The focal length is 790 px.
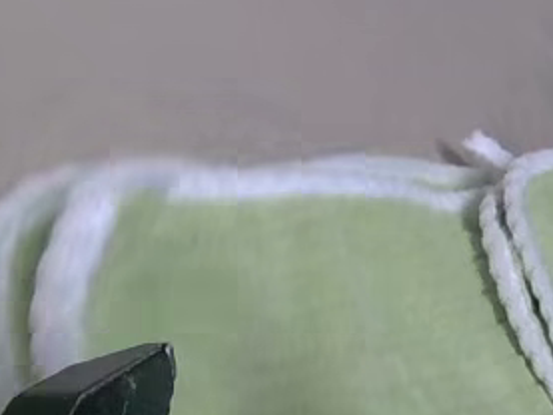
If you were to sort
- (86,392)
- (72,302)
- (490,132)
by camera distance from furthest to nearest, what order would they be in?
(490,132) > (72,302) > (86,392)

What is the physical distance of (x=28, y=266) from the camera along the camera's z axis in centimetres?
18.2

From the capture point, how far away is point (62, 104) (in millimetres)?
224

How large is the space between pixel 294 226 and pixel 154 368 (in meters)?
0.148

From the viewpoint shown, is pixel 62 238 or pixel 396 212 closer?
pixel 62 238

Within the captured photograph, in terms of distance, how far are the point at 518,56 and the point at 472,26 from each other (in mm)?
41

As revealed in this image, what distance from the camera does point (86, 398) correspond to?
7.8 centimetres

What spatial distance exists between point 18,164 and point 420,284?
0.134 metres

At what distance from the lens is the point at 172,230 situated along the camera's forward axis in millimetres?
214

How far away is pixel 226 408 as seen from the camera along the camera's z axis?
0.185 m

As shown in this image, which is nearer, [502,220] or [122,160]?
[122,160]

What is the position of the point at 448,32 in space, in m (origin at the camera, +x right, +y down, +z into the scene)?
(0.093, -0.094, 0.430)

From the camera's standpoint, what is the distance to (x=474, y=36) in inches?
17.82

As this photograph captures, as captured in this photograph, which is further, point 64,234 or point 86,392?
point 64,234

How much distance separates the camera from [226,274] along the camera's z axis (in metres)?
0.215

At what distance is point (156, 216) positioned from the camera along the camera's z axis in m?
0.214

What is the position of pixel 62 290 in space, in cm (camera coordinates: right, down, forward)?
(-4.6, 1.8, 17.5)

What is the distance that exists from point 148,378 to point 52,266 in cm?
8.6

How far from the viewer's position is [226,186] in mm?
236

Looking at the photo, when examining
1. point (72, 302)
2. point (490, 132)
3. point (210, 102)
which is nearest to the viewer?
point (72, 302)

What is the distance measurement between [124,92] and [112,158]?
3.0 cm

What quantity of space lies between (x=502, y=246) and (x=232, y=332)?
134 millimetres

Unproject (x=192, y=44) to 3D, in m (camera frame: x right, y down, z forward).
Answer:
(-0.028, -0.055, 0.281)
